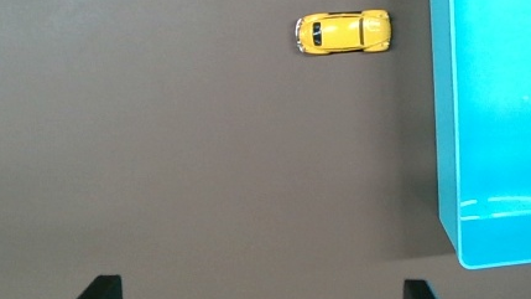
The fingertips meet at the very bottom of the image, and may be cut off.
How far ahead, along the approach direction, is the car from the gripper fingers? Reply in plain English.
Measured along the approach axis, the fingertips are short of the car by 40.8 centimeters.
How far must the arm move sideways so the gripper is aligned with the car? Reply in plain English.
The left-right offset of the car with respect to the end effector is 4.5 centimeters to the right.
